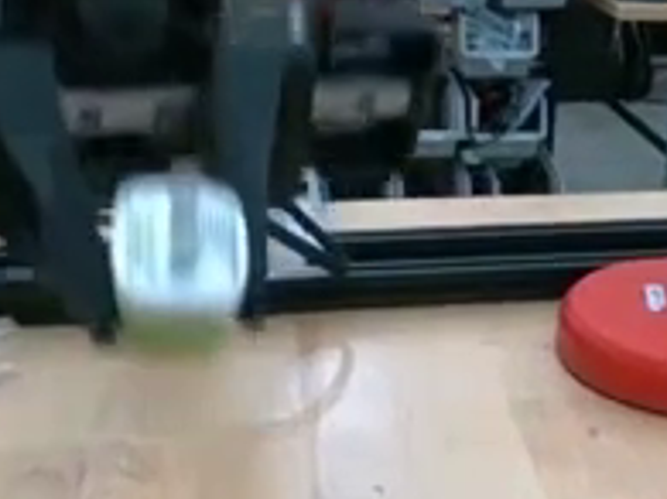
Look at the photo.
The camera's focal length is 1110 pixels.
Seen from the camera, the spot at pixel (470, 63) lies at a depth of 214.1 cm.
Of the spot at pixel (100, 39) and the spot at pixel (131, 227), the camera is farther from the spot at pixel (100, 39).
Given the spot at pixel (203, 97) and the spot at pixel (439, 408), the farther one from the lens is the spot at pixel (439, 408).
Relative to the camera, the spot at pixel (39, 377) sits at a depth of 54.2 cm.
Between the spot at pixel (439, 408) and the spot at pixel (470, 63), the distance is 170.8 cm.
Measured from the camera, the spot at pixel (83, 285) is 26.2 cm away.
